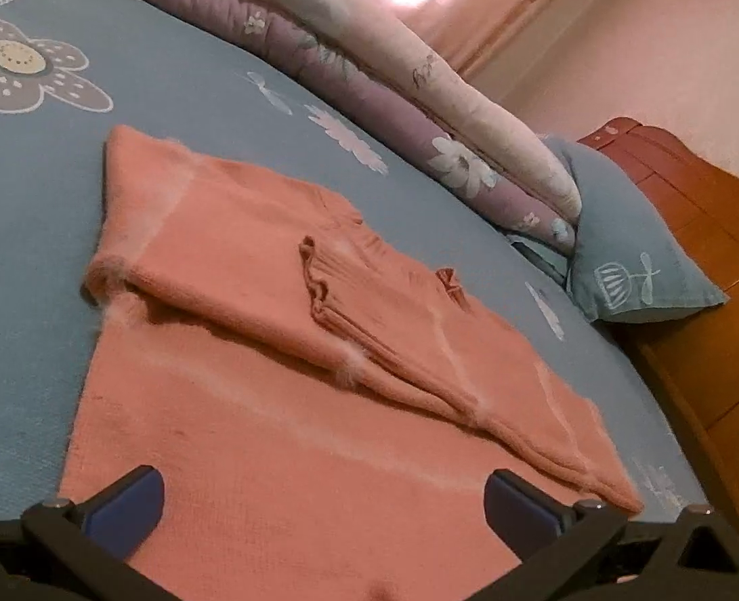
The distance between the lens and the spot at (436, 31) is 212 centimeters.
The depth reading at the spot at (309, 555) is 15 centimeters.
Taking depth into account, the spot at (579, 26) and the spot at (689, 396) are 205 centimeters apart.
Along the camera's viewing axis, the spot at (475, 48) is 217 centimeters out.
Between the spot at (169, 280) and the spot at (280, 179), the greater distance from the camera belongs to the spot at (280, 179).
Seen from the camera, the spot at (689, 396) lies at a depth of 96 centimeters.
